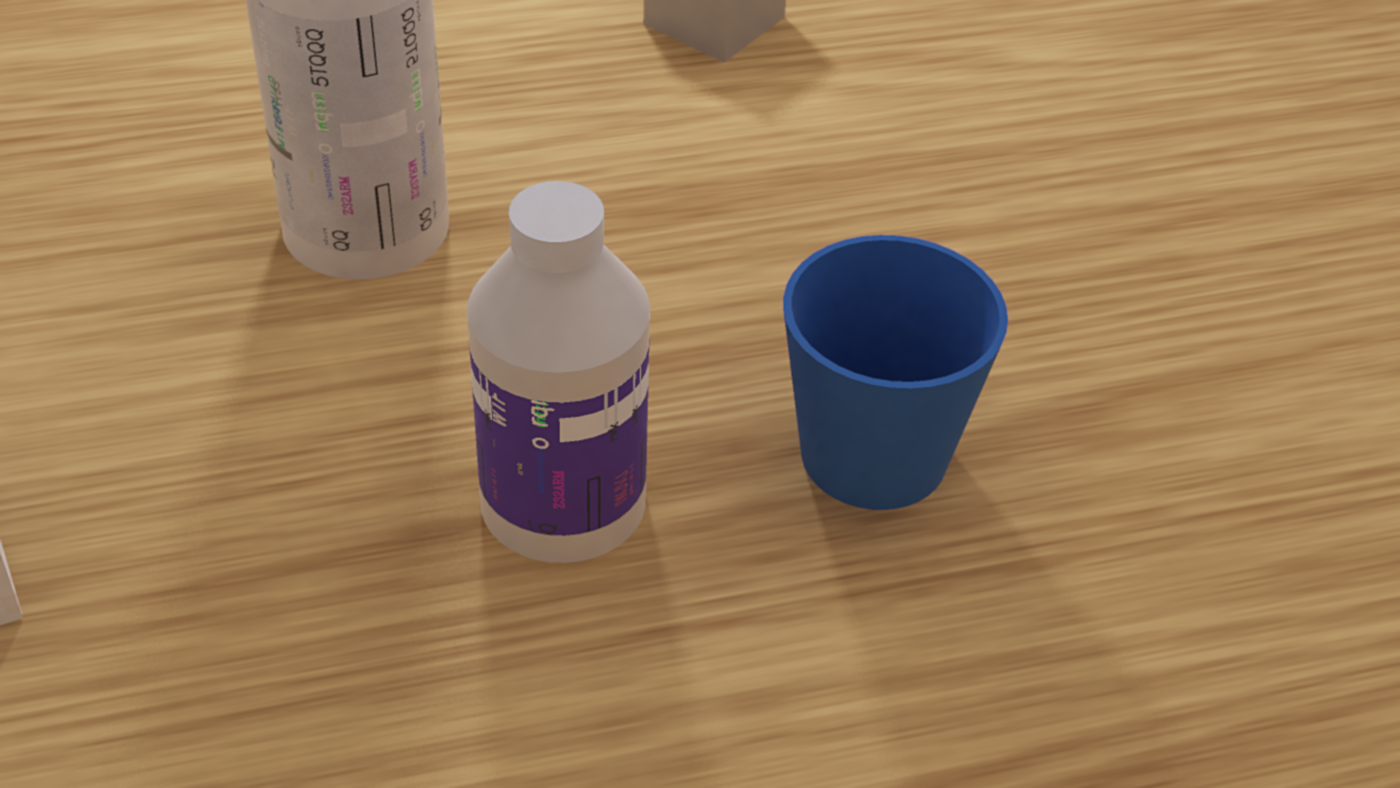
Question: The cup at pixel (888, 336) is how far from the camera?
Answer: about 726 mm

Question: For this image, determine the depth of the bottle at pixel (560, 382).
Answer: about 622 mm

Question: What's the distance from my viewpoint to the spot at (1002, 287)?
Answer: about 799 mm

Question: Find the depth of the spot at (737, 628).
Answer: about 669 mm

Question: Measured from the camera, is the spot at (519, 464) farther than the spot at (398, 159)? Answer yes or no.
Answer: no

Question: what's the real distance the bottle at pixel (560, 382) to the cup at pixel (888, 336)
Answer: about 157 mm

Question: Where along the depth axis is the spot at (288, 182), counting from the camera?
Answer: about 764 mm

Question: What is the distance between the camera and the spot at (309, 88)?
Answer: about 722 mm

